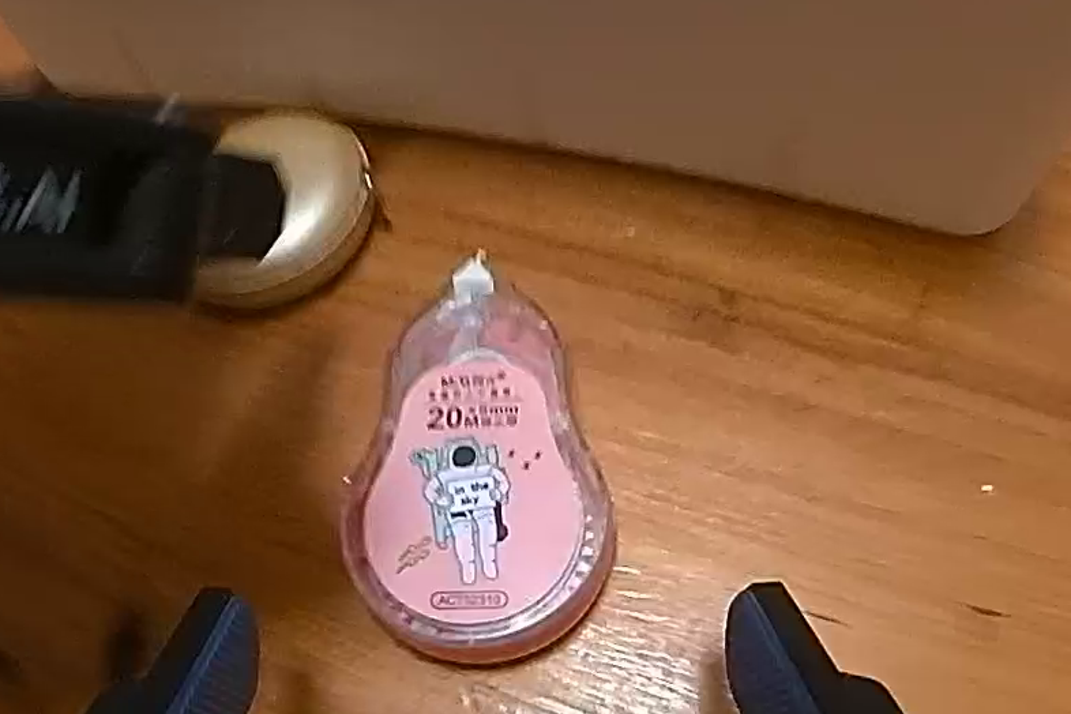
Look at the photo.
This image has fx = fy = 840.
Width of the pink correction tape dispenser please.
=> About 0.043 meters.
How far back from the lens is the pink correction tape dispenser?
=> About 0.139 meters.
